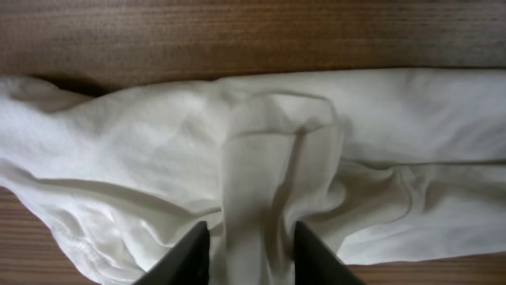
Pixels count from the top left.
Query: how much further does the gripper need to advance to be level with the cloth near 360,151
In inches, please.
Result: Roughly 2.6 inches
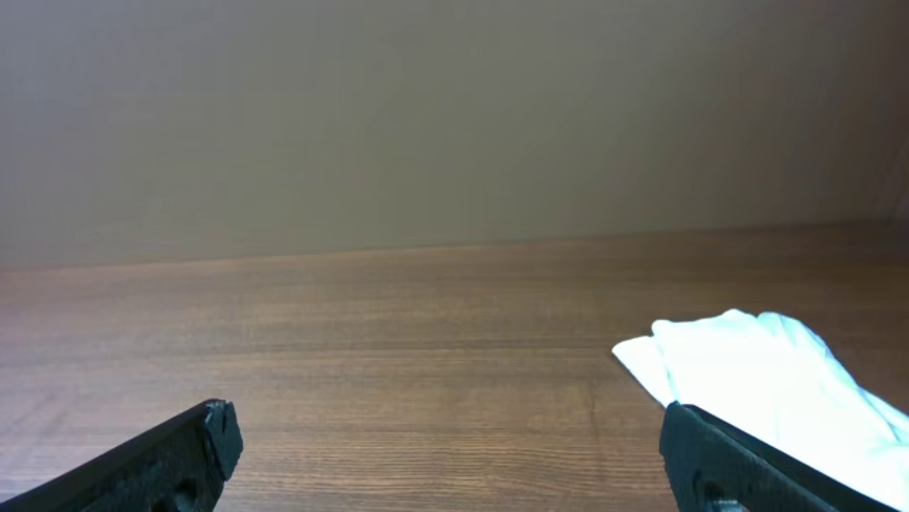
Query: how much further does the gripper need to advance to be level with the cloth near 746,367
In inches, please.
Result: Roughly 8.7 inches
